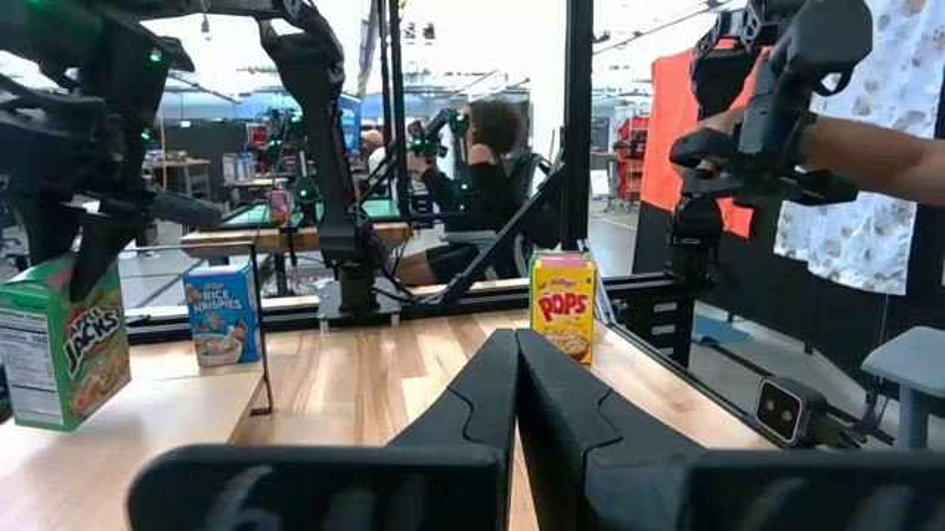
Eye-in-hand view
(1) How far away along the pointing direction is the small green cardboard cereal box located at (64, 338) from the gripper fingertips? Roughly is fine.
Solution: 22 cm
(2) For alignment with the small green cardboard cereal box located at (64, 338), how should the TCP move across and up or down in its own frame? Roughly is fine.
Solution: 32 cm left, 12 cm down
